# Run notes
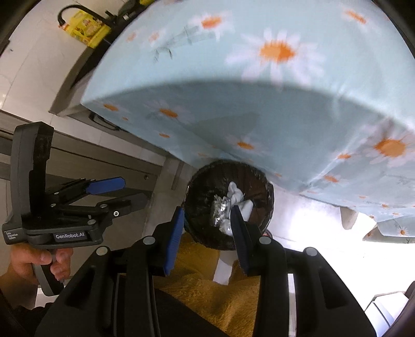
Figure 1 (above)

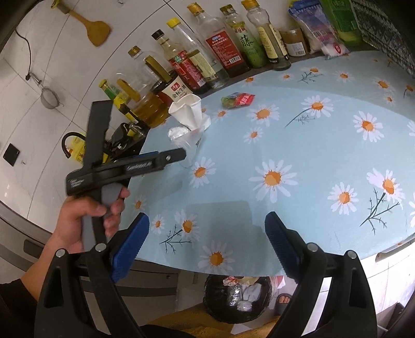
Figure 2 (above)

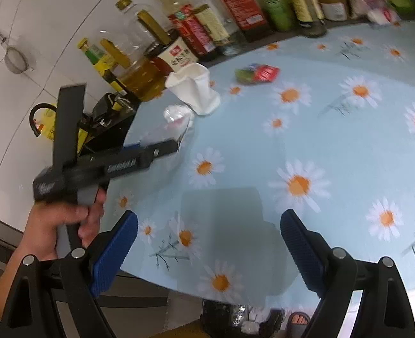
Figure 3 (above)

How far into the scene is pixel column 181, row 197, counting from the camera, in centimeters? 27.5 cm
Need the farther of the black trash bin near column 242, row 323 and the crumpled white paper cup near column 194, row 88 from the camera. the black trash bin
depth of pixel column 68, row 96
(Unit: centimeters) 14.3 cm
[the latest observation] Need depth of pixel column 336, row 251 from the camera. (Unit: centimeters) 6.9 cm
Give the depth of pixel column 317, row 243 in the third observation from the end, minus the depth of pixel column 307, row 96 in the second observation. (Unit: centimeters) 45.9 cm
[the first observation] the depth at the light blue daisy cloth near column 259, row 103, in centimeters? 8.7 cm
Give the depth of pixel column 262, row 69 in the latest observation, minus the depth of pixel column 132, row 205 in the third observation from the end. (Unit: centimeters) 13.1 cm
